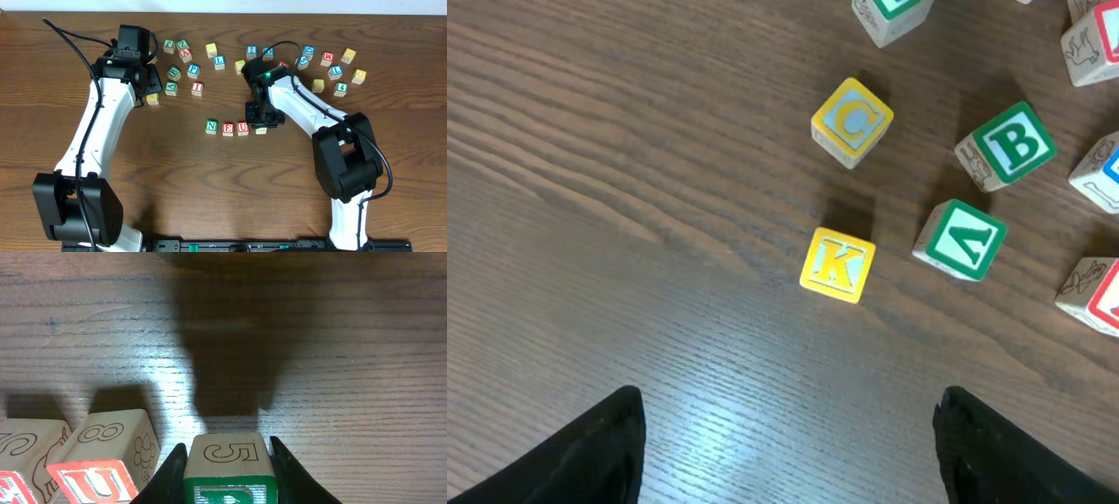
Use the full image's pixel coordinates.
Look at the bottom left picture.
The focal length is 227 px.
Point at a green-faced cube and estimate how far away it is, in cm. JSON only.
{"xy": [227, 469], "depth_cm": 7.6}
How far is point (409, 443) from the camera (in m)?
0.115
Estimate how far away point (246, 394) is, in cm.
10.3
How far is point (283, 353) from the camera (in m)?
0.093
